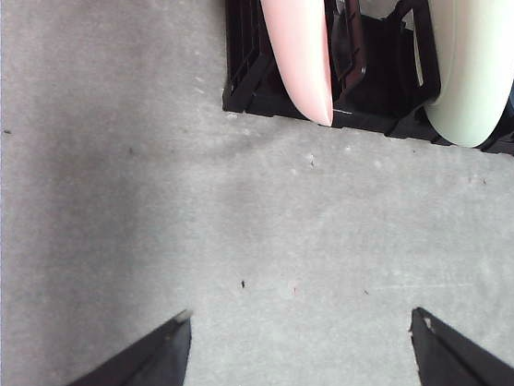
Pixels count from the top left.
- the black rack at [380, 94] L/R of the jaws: Right.
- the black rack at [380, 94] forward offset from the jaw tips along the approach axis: 31 cm.
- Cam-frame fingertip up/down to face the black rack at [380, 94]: Up.
